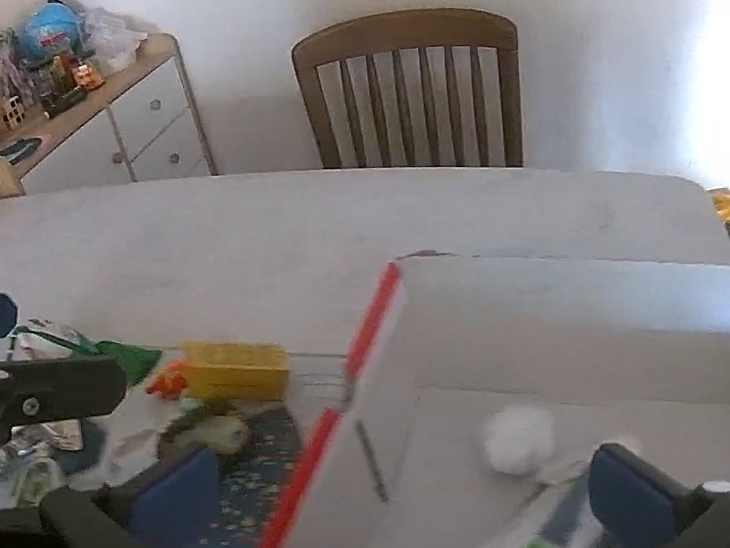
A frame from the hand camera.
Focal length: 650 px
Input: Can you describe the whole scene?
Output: A pale table holds assorted items on the left, including something yellow and boxy, and an open white box with red along its edge on the right. Inside the box are a round, fluffy white object and something partly hidden by the gripper. Behind the table are a wooden chair and a white cabinet with clutter on top, against a light wall.
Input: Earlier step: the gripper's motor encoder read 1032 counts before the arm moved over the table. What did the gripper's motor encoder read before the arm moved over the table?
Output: It read 1032 counts.
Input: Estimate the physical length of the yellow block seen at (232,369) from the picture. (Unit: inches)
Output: 3.0 inches
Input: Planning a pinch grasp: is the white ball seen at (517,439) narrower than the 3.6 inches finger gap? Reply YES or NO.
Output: YES
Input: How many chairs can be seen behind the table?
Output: There is one chair behind the table.
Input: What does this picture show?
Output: It shows a pale table with an open white box and a pile of assorted items on it, seen from a camera beside a gripper.
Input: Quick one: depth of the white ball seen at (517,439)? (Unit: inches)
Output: 14.7 inches
